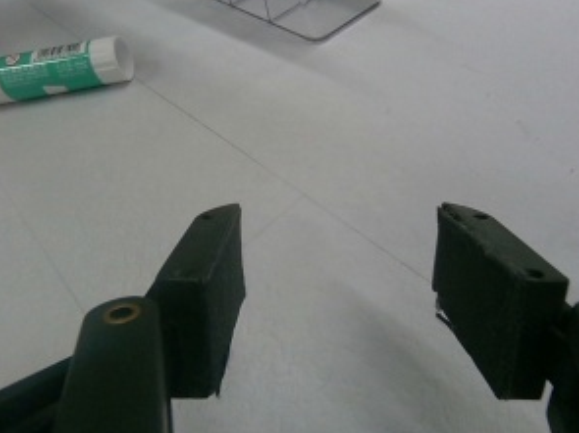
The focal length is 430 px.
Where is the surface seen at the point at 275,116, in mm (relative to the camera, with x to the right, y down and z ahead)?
(-7, -50, 211)

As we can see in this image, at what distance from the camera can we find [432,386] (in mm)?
124

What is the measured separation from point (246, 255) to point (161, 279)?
0.297 ft

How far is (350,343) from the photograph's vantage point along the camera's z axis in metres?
0.137

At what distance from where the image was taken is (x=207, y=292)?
73 mm

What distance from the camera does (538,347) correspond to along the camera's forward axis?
67mm

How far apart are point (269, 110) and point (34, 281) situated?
0.423 ft

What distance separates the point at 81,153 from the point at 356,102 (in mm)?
141

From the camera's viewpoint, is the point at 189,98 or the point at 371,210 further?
the point at 189,98

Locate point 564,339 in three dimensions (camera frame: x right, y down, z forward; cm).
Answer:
(4.2, 1.9, 6.4)

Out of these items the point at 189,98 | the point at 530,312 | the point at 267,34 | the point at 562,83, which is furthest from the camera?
the point at 267,34

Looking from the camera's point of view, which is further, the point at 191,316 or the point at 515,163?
the point at 515,163

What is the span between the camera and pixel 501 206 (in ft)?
0.516

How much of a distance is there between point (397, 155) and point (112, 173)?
13.3 centimetres

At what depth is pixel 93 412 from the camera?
0.170 feet

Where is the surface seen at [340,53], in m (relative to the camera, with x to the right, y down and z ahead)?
(0.028, -0.090, 0.234)

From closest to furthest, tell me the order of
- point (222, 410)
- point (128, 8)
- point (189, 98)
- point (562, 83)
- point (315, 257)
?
1. point (222, 410)
2. point (315, 257)
3. point (562, 83)
4. point (189, 98)
5. point (128, 8)

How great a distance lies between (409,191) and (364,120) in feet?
0.155

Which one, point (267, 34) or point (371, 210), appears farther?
point (267, 34)

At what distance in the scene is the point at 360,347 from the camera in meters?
0.135

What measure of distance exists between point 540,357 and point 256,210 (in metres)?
0.125

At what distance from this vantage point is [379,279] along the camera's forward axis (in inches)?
5.84

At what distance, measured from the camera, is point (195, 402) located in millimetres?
134
